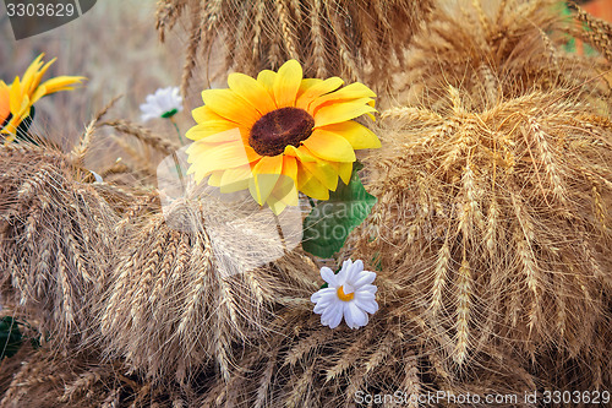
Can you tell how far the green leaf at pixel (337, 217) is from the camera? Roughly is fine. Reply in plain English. Roughly 52 cm from the viewpoint.
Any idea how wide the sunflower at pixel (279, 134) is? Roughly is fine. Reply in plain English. Maybe 13 cm.
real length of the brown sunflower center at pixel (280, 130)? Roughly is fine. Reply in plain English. I'd guess 5 cm.
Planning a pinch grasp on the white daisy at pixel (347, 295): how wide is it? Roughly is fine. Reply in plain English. 5 cm wide.
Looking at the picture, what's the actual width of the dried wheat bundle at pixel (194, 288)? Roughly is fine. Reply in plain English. It measures about 16 cm.
